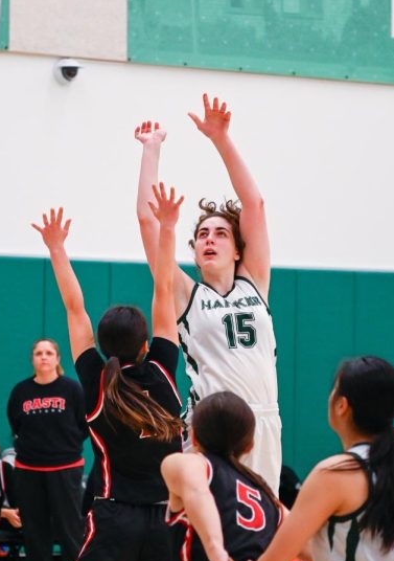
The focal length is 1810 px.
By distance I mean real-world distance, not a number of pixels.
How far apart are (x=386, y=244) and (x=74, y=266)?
11.4 ft

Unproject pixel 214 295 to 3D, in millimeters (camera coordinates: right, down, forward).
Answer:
(69, 59, 7064)

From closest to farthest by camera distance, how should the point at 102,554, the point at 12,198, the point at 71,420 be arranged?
the point at 102,554, the point at 71,420, the point at 12,198

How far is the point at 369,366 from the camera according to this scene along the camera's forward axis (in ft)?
14.8

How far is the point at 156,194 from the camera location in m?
6.29

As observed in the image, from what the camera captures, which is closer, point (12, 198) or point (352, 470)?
point (352, 470)

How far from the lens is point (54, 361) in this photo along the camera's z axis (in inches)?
500

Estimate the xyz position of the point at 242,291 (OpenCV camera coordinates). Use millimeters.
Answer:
(179, 43, 7055)

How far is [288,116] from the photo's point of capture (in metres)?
17.7

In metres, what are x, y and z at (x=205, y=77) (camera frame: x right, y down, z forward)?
(0.08, -1.90, 17.23)

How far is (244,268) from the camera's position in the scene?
7.13 metres

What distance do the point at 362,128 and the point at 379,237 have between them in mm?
1085

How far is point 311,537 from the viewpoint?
4.45 metres

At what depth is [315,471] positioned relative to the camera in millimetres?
4475

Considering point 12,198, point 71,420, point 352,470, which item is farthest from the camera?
point 12,198

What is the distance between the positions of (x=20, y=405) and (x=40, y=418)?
0.79 ft

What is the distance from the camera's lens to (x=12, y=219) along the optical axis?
1623 centimetres

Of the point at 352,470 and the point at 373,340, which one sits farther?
the point at 373,340

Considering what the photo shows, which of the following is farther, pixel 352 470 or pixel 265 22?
pixel 265 22

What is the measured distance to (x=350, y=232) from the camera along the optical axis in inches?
705

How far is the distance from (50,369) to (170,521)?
770 cm

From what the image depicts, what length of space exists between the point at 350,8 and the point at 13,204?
406 cm

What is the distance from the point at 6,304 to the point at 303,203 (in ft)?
10.9
